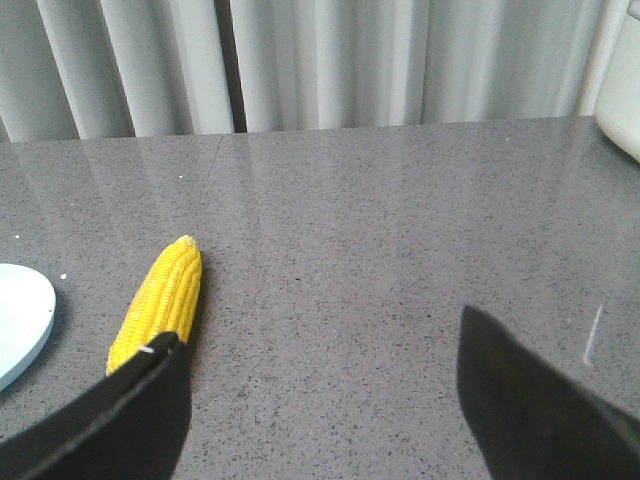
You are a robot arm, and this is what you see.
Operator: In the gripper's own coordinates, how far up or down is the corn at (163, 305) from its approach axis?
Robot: 11.7 cm down
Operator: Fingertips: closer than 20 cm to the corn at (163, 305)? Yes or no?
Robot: No
